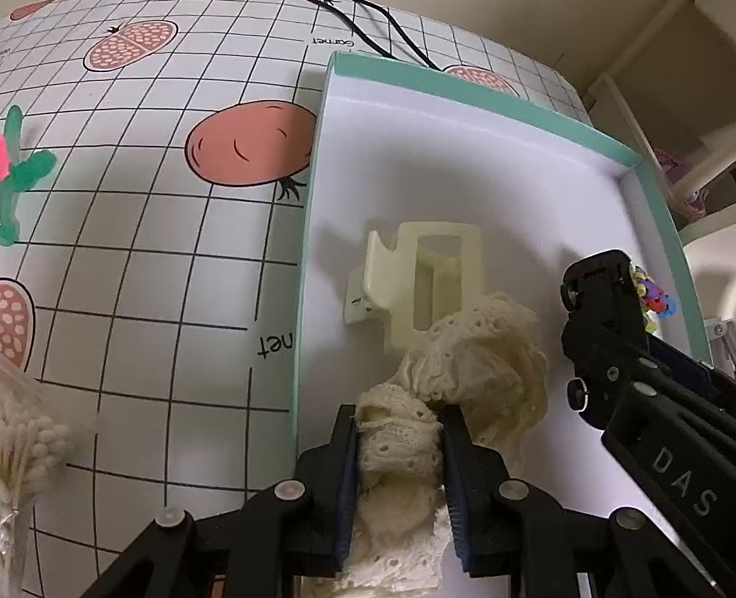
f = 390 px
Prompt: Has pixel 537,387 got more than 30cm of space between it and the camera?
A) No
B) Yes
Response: A

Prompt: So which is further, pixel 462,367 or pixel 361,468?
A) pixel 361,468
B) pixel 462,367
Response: B

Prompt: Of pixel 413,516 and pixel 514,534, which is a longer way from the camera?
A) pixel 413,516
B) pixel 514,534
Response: A

